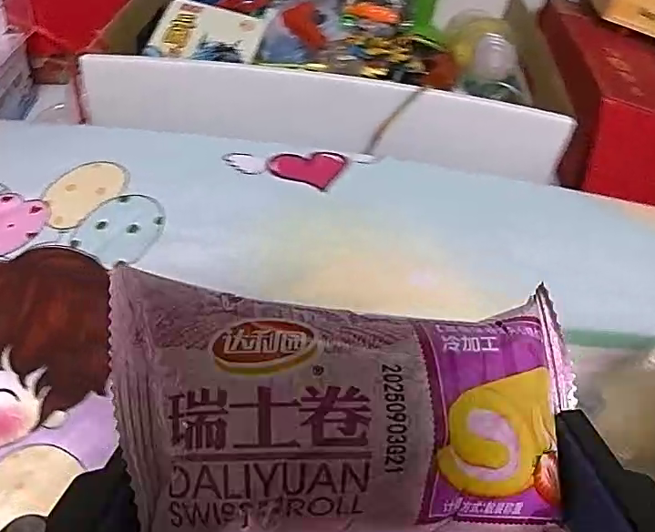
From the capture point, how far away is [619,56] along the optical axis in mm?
507

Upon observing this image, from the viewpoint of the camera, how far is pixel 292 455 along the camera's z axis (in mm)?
87

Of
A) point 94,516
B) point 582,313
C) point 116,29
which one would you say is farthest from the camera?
point 116,29

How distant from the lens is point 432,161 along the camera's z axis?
0.449 m

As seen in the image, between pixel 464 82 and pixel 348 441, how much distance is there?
1.605 ft

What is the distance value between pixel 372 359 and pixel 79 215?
30.9 centimetres

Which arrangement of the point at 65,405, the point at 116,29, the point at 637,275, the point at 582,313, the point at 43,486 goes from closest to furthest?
the point at 43,486 < the point at 65,405 < the point at 582,313 < the point at 637,275 < the point at 116,29

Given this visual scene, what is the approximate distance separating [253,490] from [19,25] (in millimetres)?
593

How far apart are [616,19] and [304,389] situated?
2.053ft

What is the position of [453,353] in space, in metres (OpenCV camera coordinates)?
(0.023, 0.016, 0.100)

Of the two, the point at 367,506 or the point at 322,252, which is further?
the point at 322,252

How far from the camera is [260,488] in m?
0.086

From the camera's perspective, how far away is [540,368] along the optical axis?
104 mm

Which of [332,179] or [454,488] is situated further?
[332,179]

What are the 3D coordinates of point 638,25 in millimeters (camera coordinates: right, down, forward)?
(353, -278, 529)

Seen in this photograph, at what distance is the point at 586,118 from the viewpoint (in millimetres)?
470

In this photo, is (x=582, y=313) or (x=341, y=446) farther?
(x=582, y=313)

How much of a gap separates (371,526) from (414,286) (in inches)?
10.02

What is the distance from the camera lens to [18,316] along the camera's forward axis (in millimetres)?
292

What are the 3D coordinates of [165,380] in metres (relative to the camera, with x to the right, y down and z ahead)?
(-0.028, 0.020, 0.092)

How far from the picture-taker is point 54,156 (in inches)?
15.06

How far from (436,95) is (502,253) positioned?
5.34 inches

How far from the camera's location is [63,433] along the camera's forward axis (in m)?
0.252
